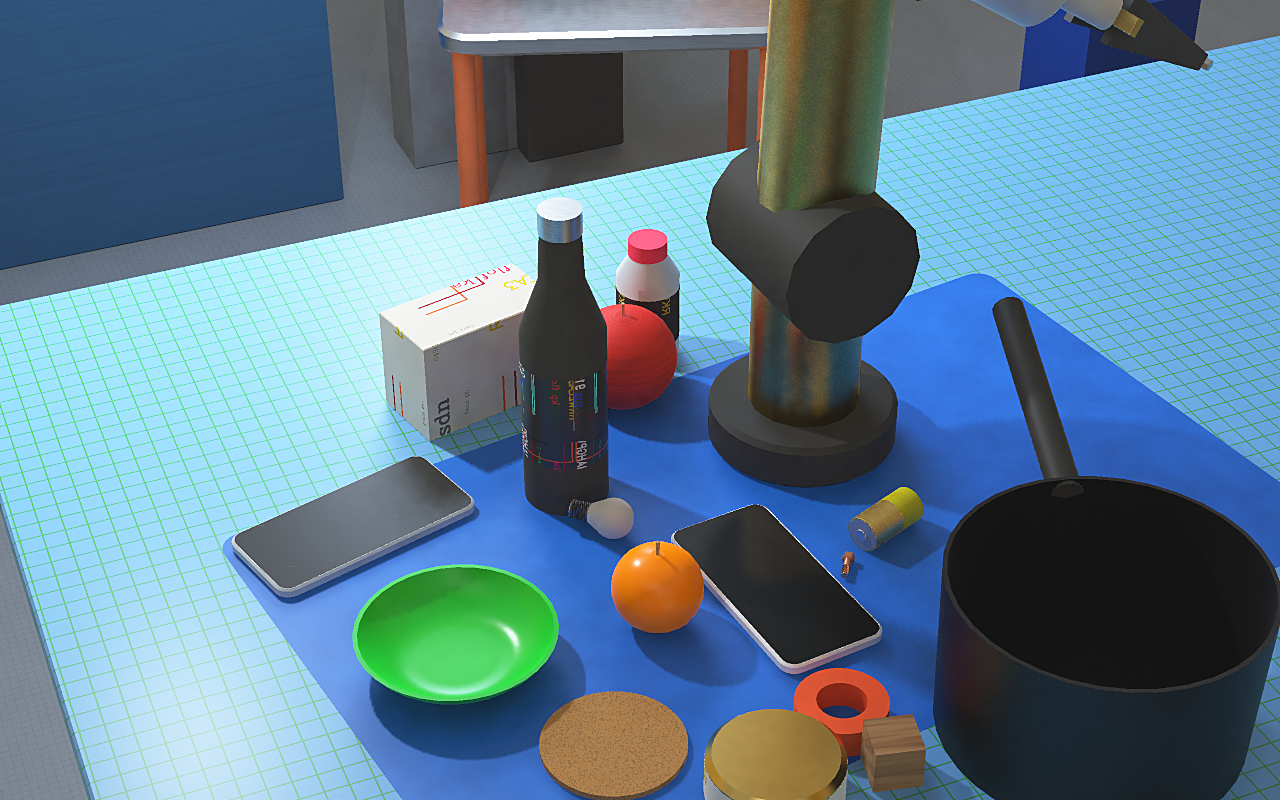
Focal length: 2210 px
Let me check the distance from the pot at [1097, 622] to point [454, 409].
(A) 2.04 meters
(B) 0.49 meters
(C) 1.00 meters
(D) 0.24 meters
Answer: B
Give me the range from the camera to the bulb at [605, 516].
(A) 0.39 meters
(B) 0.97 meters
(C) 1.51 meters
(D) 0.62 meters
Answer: C
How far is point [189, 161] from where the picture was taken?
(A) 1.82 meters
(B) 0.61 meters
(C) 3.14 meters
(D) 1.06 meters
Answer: C
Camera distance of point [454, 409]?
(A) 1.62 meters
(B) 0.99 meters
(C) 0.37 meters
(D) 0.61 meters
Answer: A
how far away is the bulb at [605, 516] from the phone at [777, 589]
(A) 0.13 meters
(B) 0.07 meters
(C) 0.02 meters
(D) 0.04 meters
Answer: A
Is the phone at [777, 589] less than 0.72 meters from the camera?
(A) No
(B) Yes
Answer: A
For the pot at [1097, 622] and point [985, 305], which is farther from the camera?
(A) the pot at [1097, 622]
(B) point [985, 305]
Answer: B
